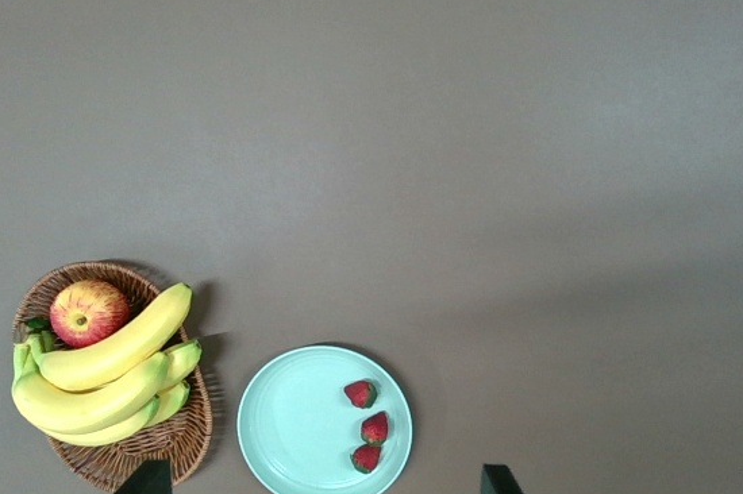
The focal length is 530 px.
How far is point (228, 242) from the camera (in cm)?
58.6
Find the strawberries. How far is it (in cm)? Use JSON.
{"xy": [360, 393], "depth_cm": 58.6}
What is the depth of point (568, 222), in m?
0.557
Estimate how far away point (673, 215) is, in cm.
54.9
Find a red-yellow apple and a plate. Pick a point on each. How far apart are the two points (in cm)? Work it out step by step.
Red-yellow apple: pixel (91, 312), depth: about 53.5 cm
Plate: pixel (291, 427), depth: about 61.4 cm
Offset in the image plane: about 23.9 cm
Depth offset = 61.4 - 53.5 = 7.9 cm
Distance = sqrt(offset in the image plane^2 + depth offset^2) = sqrt(23.9^2 + 7.9^2) = 25.2 cm
